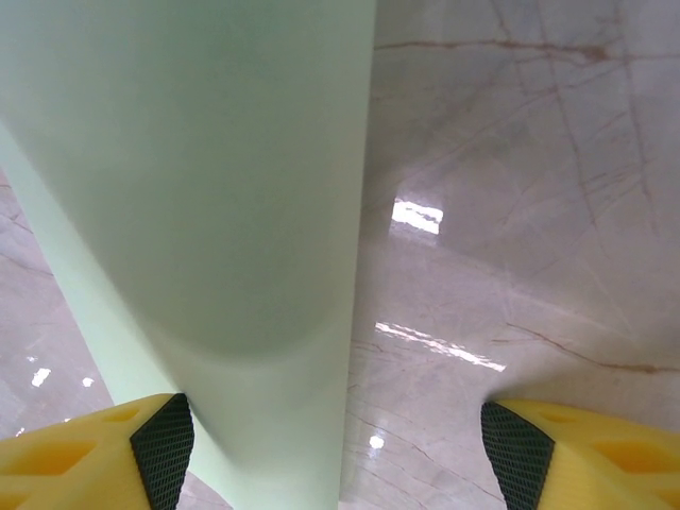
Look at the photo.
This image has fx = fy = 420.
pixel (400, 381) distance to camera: 0.093 metres
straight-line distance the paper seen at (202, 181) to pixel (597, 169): 0.060 metres
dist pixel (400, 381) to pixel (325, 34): 0.071 metres
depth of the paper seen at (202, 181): 0.072 metres
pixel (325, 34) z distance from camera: 0.053 metres
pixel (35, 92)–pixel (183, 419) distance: 0.069 metres
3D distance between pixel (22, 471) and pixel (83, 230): 0.049 metres
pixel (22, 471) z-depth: 0.064 metres
